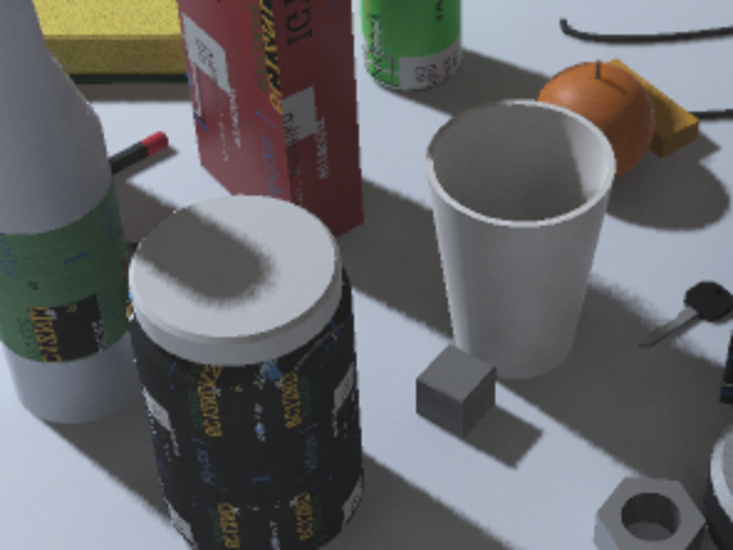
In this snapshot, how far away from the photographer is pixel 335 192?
2.576ft

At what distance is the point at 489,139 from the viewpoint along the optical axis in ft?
2.351

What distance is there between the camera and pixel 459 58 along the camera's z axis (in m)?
0.884

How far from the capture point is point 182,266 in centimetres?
60.3

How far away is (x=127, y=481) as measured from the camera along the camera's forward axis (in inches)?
27.89

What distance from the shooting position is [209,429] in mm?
609

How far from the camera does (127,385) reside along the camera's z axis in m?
0.731

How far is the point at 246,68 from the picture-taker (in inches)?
29.21

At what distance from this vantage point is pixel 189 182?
0.839m
